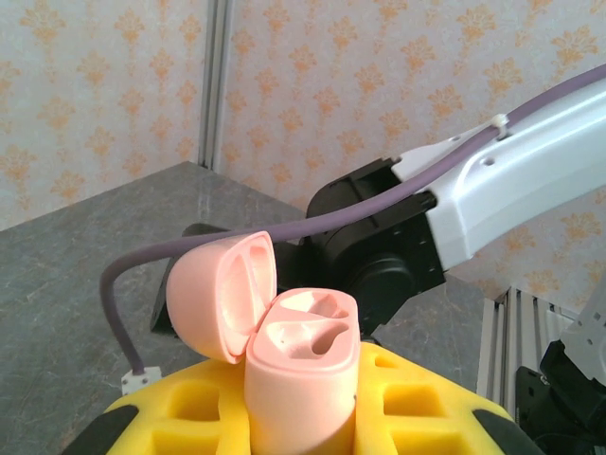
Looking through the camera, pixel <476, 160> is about 0.197 m away.
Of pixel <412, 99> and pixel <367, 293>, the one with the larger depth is pixel <412, 99>.
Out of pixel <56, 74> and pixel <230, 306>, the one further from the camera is pixel <56, 74>.
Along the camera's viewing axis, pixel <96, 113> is 0.629 m out.
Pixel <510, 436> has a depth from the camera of 0.055 m.
